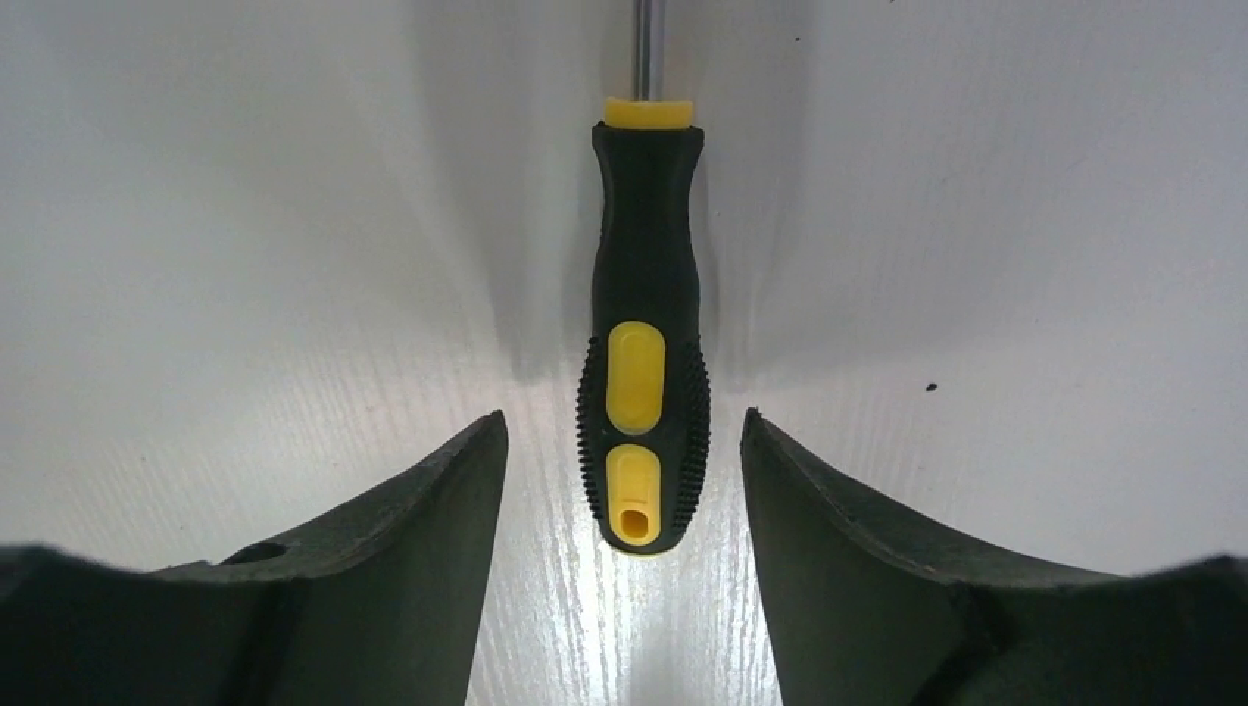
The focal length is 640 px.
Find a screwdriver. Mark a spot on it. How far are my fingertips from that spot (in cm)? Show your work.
Where the fingertips would meet: pixel (622, 425), depth ≈ 14.9 cm
Screwdriver: pixel (645, 368), depth ≈ 12.9 cm
Ahead = object depth − fingertip depth = 12.9 − 14.9 = -2.0 cm
Right of the fingertips ≈ 0.5 cm
Down from the fingertips ≈ -1.4 cm
Total distance = √(ahead² + right² + down²) = √((-2.0)² + 0.5² + (-1.4)²) = 2.5 cm
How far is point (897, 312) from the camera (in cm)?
14.8
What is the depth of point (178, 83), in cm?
12.9
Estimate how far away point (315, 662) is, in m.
0.06
